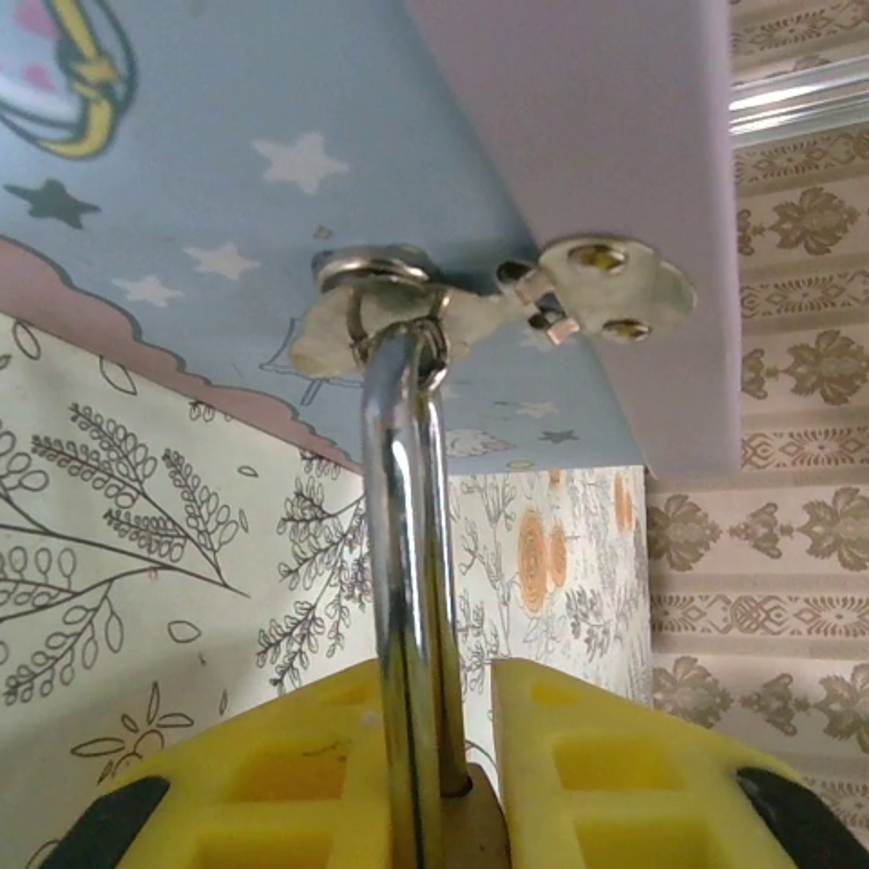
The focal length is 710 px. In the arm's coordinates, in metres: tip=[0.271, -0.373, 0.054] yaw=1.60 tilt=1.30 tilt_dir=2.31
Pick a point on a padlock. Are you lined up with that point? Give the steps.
Padlock: pixel (406, 544)
Spot straight below the gripper: (224, 684)
Error right in the picture ≈ -0.041 m (measured parallel to the ground, though from here the point appears right of the landing spot)
Error up in the picture ≈ 0.017 m
Picture right, in the arm's axes = (cos(yaw), sin(yaw)) = (cos(1.60), sin(1.60)) = (-0.029, 1.000)
Picture up, in the arm's axes = (-sin(yaw), cos(yaw)) = (-1.000, -0.029)
Move = error right × picture right + error up × picture up = -0.041 × (-0.029, 1.000) + 0.017 × (-1.000, -0.029) = (-0.016, -0.041) m
Target = tip + move = (0.271, -0.373) + (-0.016, -0.041) = (0.255, -0.414) m
Length of the move = √((-0.016)² + (-0.041)²) = 0.044 m
Lined up (within 0.02 m)? 0.044 ≥ 0.02, so no
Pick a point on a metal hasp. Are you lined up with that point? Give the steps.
Metal hasp: pixel (379, 276)
Spot straight below the gripper: (224, 684)
Error right in the picture ≈ -0.042 m (measured parallel to the ground, though from here the point appears right of the landing spot)
Error up in the picture ≈ 0.040 m
Picture right, in the arm's axes = (cos(yaw), sin(yaw)) = (cos(1.60), sin(1.60)) = (-0.029, 1.000)
Picture up, in the arm's axes = (-sin(yaw), cos(yaw)) = (-1.000, -0.029)
Move = error right × picture right + error up × picture up = -0.042 × (-0.029, 1.000) + 0.040 × (-1.000, -0.029) = (-0.039, -0.043) m
Target = tip + move = (0.271, -0.373) + (-0.039, -0.043) = (0.232, -0.416) m
Length of the move = √((-0.039)² + (-0.043)²) = 0.058 m
Lined up (within 0.02 m)? 0.058 ≥ 0.02, so no
